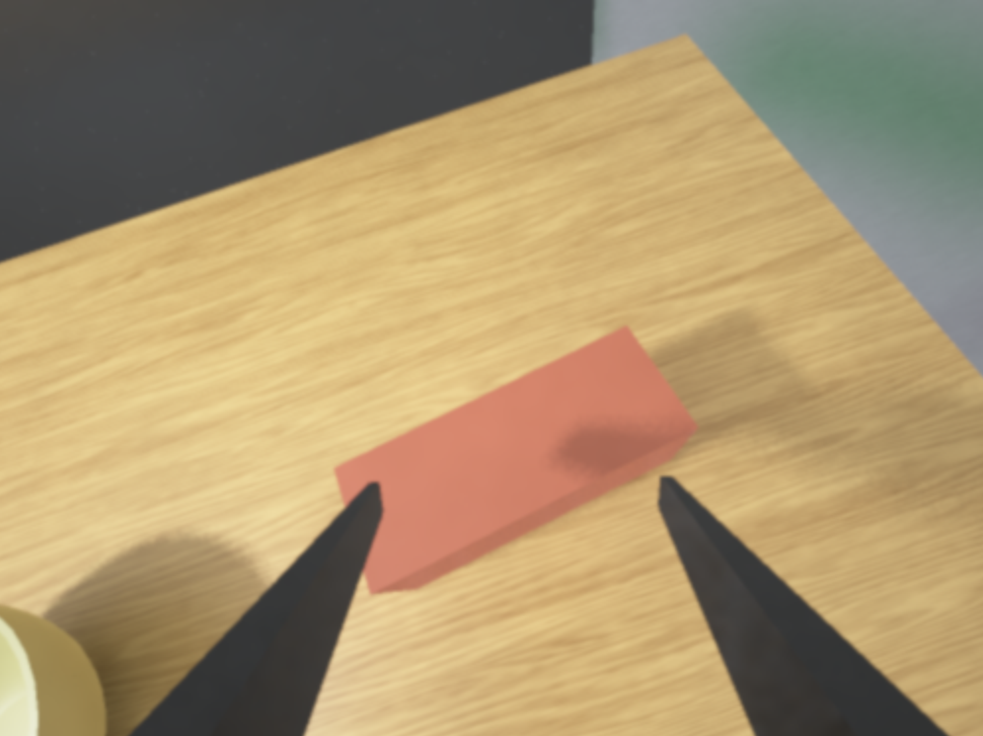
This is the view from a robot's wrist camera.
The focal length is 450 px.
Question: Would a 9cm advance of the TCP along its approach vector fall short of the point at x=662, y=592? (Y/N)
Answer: N

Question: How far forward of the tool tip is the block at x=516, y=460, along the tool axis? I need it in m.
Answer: 0.044m

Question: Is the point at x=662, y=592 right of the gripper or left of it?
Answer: right

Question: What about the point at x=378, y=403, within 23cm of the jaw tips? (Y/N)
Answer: Y

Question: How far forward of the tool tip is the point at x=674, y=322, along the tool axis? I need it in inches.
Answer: 5.5in

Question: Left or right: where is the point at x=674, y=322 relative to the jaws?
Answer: right

